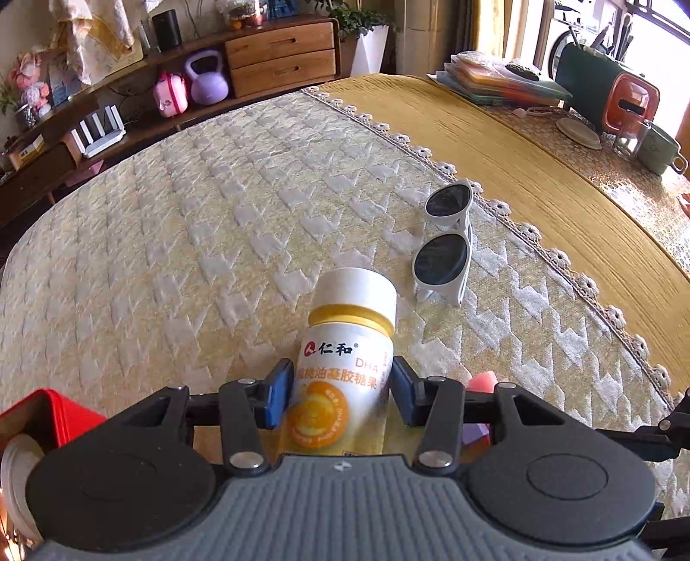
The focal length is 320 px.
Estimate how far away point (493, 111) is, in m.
0.39
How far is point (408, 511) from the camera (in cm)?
4.6
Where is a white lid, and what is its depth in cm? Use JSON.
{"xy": [367, 289], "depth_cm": 14.5}
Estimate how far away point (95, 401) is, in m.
0.17
